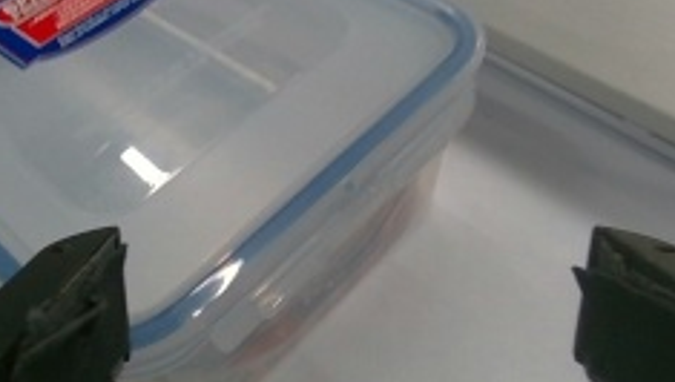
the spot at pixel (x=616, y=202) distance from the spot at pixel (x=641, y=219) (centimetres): 1
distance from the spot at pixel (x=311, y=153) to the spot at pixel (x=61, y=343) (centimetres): 8
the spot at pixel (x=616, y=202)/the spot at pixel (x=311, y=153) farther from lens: spot at pixel (x=616, y=202)
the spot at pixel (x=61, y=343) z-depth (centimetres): 7
